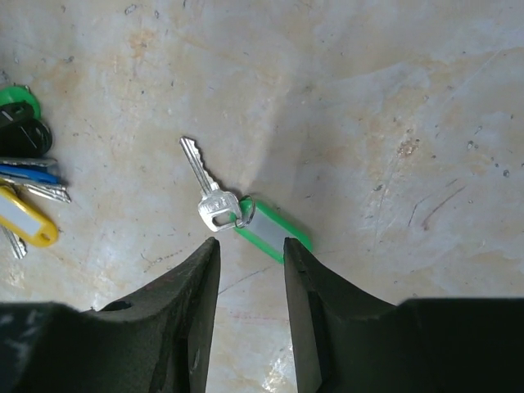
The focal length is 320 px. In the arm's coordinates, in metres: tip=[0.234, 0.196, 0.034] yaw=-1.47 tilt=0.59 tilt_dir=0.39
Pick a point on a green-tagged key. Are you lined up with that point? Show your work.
Green-tagged key: at (268, 229)
Going straight down, the gripper lands at: (262, 224)
Offset right in the image ~ 0.004 m
Offset up in the image ~ -0.002 m
Image right, in the arm's axes = (cos(yaw), sin(yaw)) = (cos(-1.47), sin(-1.47)) = (0.101, -0.995)
Image up, in the arm's axes = (-sin(yaw), cos(yaw)) = (0.995, 0.101)
Move = offset right * image right + offset up * image up = 0.004 * (0.101, -0.995) + (-0.002) * (0.995, 0.101) = (-0.002, -0.004) m
Target = tip + move = (0.234, 0.196) + (-0.002, -0.004) = (0.232, 0.192) m
Length of the move = sqrt((-0.002)**2 + (-0.004)**2) = 0.004 m
Lined up (within 0.02 m)? 0.004 < 0.02, so yes
